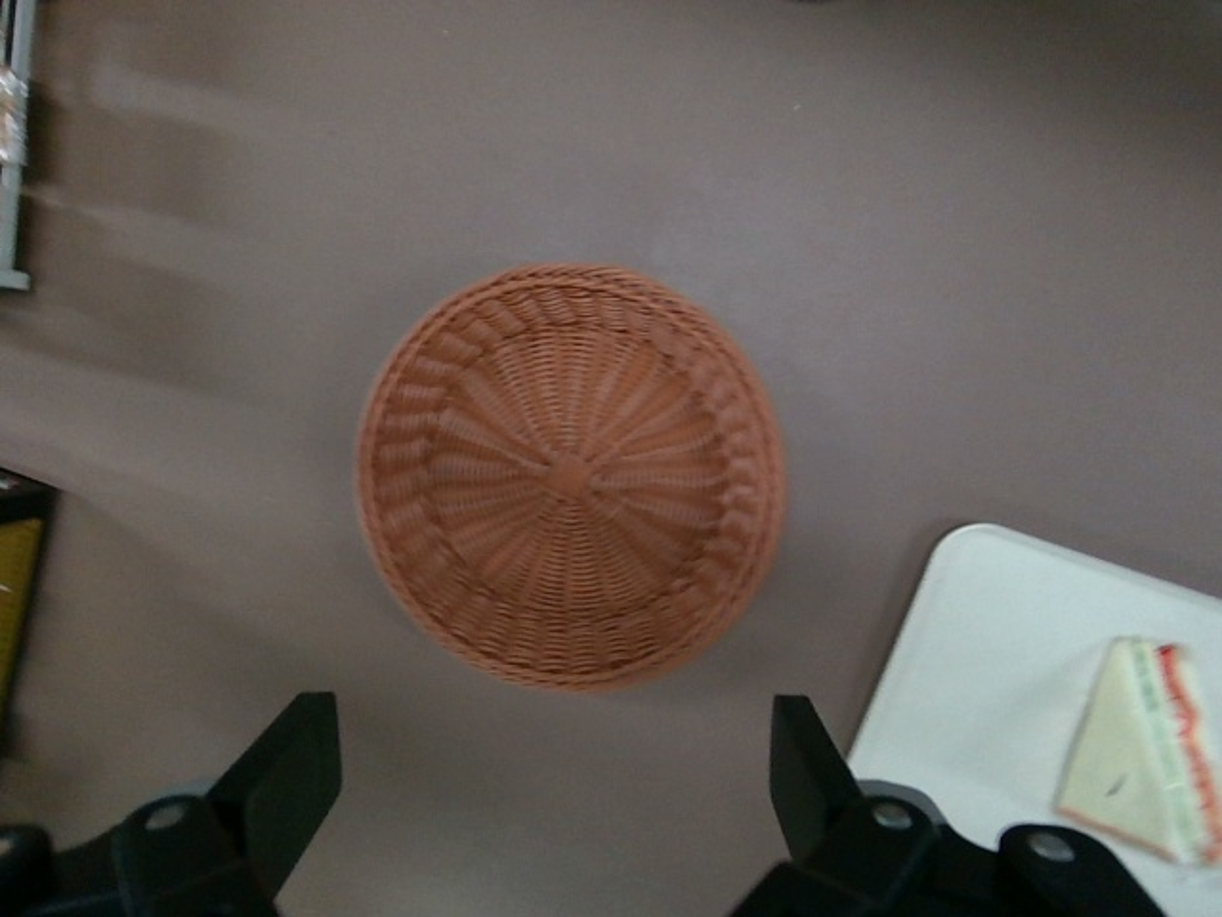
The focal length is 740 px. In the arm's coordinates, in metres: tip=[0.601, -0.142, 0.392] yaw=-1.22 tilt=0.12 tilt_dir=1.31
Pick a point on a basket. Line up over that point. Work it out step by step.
Basket: at (568, 474)
Where the gripper would land: (649, 491)
Offset right in the picture ≈ -0.058 m
Offset up in the picture ≈ 0.012 m
Picture right, in the arm's axes = (cos(yaw), sin(yaw)) = (cos(-1.22), sin(-1.22)) = (0.344, -0.939)
Picture up, in the arm's axes = (-sin(yaw), cos(yaw)) = (0.939, 0.344)
Move = offset right × picture right + offset up × picture up = -0.058 × (0.344, -0.939) + 0.012 × (0.939, 0.344) = (-0.009, 0.059) m
Goal = tip + move = (0.601, -0.142) + (-0.009, 0.059) = (0.592, -0.083) m
Length of the move = √((-0.009)² + 0.059²) = 0.060 m
Already lined up (within 0.02 m)? 0.060 ≥ 0.02, so no
